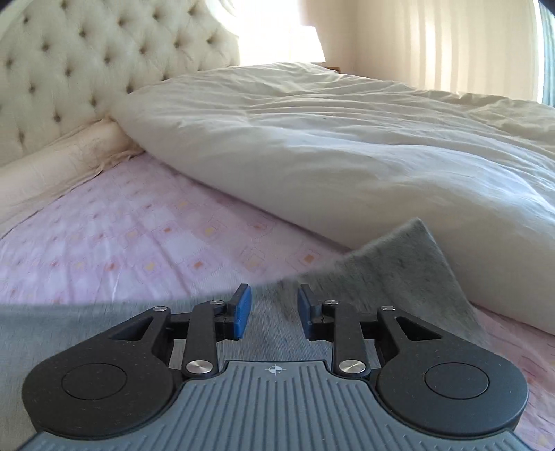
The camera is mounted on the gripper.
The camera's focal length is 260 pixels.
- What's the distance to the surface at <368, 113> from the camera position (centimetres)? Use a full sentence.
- In camera coordinates, the surface at <368, 113> has a depth of 45.4 cm.
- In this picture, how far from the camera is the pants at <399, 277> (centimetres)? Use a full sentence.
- Measured from the camera, the pants at <399, 277> is 16.0 cm away.
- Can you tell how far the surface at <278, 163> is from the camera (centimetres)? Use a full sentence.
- The z-distance from the camera to the surface at <278, 163> is 26.9 cm.
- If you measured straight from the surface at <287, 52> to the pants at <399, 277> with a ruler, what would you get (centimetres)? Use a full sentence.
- In the real scene, the surface at <287, 52> and the pants at <399, 277> are separated by 142.9 cm, point to point.
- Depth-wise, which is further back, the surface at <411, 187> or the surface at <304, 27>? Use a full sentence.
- In this photo, of the surface at <411, 187> and the surface at <304, 27>, the more distant one is the surface at <304, 27>.
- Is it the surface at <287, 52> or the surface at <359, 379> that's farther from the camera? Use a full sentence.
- When the surface at <287, 52> and the surface at <359, 379> are compared by camera distance, the farther is the surface at <287, 52>.
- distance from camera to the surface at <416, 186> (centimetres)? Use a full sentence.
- In camera coordinates, the surface at <416, 186> has a depth of 20.1 cm.
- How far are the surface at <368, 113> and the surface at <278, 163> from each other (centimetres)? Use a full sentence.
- The segment joining the surface at <368, 113> and the surface at <278, 163> has a length of 30.7 cm.
